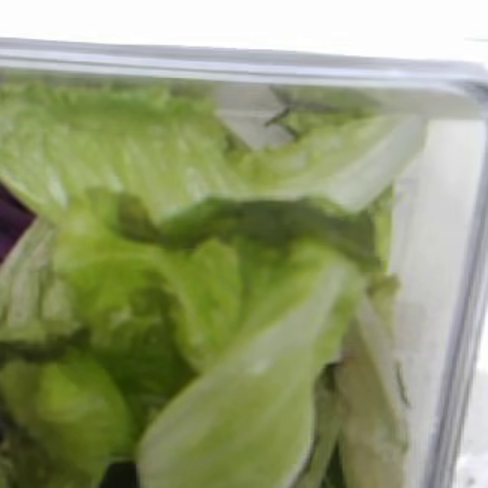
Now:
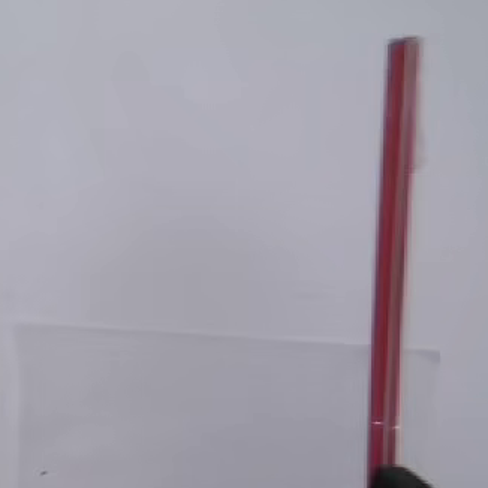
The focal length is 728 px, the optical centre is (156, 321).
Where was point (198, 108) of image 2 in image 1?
out of view
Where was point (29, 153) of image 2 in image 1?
out of view
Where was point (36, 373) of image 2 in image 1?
out of view
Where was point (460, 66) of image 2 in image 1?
out of view
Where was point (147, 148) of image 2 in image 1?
out of view
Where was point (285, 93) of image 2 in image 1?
out of view
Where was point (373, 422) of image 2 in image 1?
out of view
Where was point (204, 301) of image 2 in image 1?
out of view
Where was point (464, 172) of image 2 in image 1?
out of view
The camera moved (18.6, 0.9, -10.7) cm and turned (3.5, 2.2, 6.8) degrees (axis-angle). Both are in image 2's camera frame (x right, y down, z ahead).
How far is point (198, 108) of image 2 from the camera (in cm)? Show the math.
Match in image 1: out of view, so can't triangulate
Depth ~ 25.4 cm
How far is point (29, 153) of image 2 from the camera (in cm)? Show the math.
Match in image 1: out of view, so can't triangulate
Depth ~ 25.9 cm
